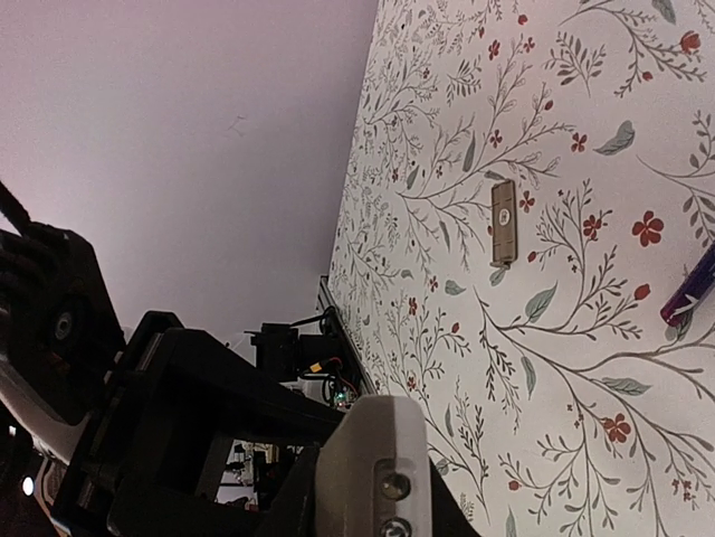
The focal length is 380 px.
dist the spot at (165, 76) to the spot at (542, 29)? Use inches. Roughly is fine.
24 inches

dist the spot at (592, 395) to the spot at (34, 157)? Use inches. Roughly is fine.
34 inches

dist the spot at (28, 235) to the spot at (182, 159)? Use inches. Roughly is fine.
25 inches

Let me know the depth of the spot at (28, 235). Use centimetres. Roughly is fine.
6 centimetres

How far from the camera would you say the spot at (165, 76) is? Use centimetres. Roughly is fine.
56 centimetres

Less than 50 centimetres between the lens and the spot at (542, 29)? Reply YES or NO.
YES

